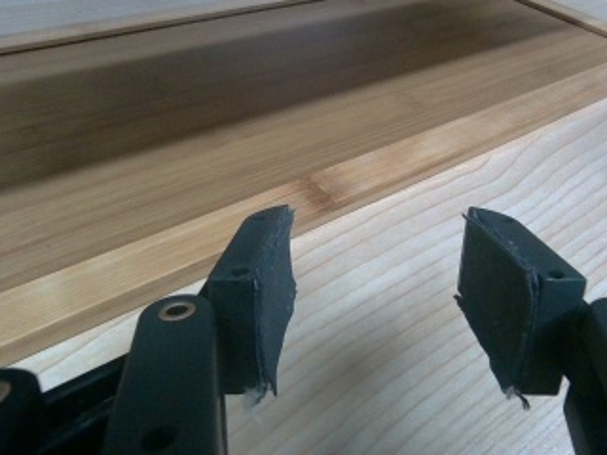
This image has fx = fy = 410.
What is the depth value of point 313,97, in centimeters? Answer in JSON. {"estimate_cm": 22.8}
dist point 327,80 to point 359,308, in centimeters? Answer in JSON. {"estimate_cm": 15.2}
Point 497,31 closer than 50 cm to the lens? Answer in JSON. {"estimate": true}
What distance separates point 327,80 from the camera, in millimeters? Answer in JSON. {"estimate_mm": 241}
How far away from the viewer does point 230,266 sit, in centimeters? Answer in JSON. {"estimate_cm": 7.9}
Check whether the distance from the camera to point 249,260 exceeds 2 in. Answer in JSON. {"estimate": true}
